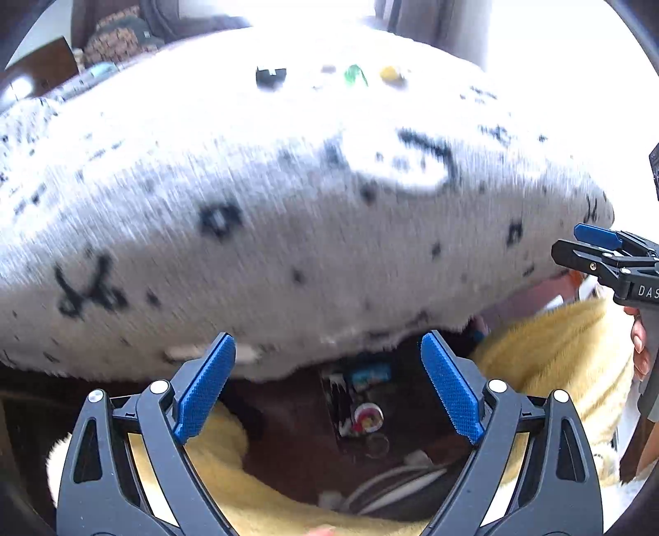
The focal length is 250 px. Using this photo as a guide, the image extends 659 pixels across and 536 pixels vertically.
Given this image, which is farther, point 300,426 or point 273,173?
point 300,426

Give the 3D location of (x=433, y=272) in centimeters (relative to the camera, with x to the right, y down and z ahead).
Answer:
(8.2, 0.6, 19.2)

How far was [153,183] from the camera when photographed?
14.5cm

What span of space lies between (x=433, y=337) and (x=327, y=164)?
4.91 inches

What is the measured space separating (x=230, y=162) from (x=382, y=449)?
1.842 feet

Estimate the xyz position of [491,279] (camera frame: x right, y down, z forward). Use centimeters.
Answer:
(17.7, 1.6, 24.0)

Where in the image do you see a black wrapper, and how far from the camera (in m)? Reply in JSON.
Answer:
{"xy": [271, 76], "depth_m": 0.248}

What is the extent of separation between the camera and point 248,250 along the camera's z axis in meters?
0.15

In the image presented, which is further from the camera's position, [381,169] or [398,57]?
[398,57]

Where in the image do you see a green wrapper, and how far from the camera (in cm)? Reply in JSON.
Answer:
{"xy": [354, 75], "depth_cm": 29.7}

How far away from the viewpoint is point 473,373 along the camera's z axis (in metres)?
0.08

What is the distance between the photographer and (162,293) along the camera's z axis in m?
0.14

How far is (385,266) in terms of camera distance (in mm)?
173

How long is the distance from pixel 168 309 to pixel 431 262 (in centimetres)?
19.3

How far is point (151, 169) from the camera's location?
151 mm

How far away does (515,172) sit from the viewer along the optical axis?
7.64 inches

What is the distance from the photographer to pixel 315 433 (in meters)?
0.43

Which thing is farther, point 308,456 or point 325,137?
point 308,456

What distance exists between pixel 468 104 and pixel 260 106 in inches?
12.04
